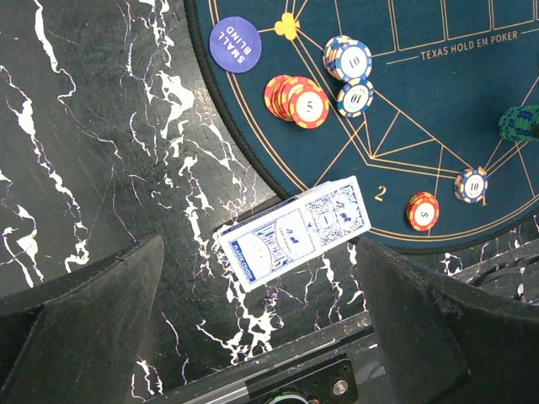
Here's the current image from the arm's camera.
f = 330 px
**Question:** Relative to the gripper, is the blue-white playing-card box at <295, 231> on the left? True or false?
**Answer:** false

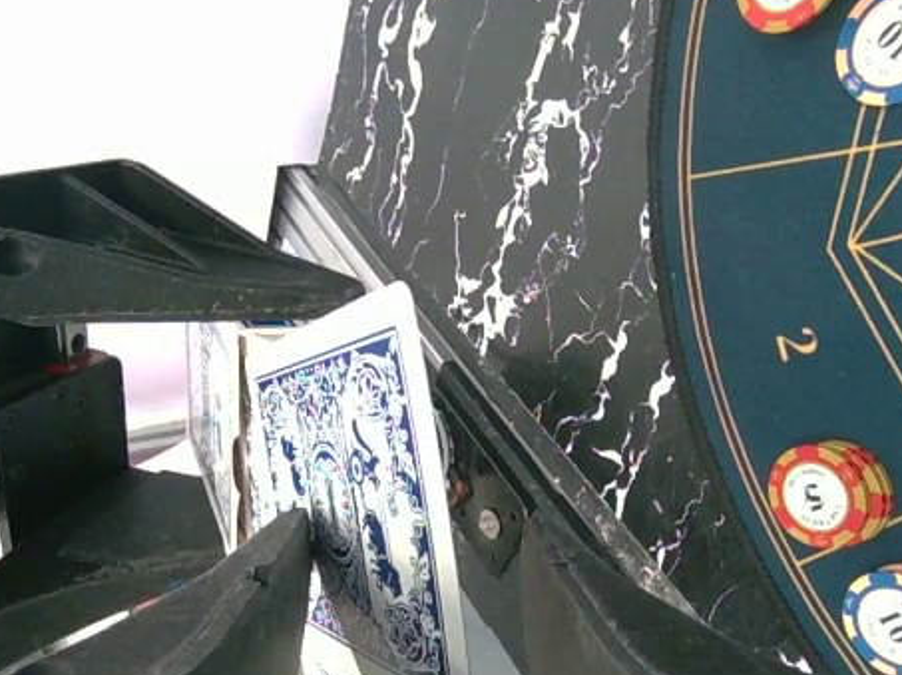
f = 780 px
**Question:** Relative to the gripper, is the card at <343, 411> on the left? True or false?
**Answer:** true

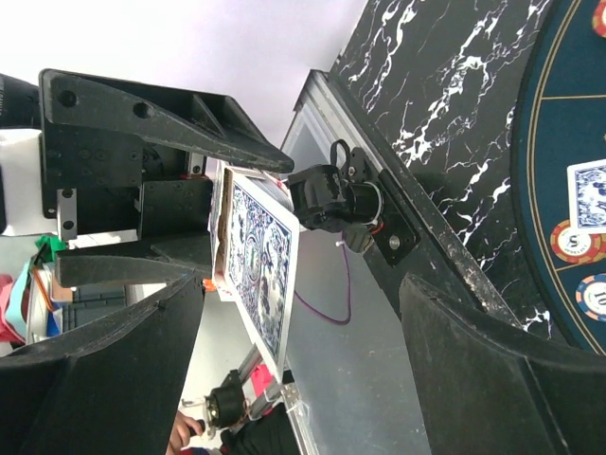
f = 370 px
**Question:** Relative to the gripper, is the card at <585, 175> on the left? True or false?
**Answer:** false

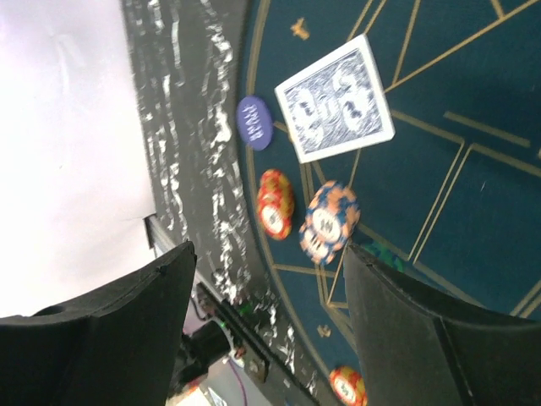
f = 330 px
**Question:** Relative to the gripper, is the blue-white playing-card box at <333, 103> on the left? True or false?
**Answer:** false

